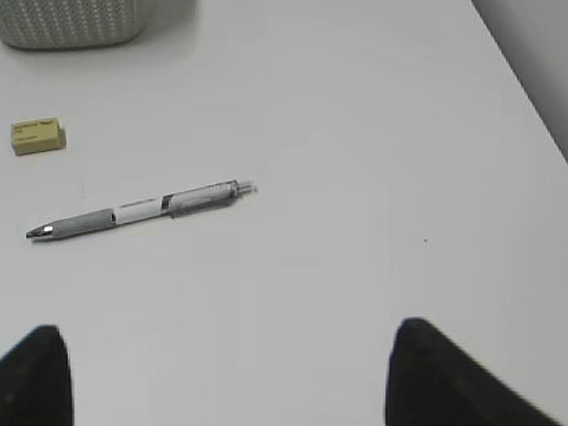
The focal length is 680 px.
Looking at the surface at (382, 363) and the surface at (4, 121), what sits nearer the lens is the surface at (382, 363).
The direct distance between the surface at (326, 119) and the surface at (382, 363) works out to 7.5 inches.
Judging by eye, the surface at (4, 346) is 14.4 inches from the camera.
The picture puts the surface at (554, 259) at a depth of 16.5 inches.
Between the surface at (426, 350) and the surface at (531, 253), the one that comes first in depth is the surface at (426, 350).
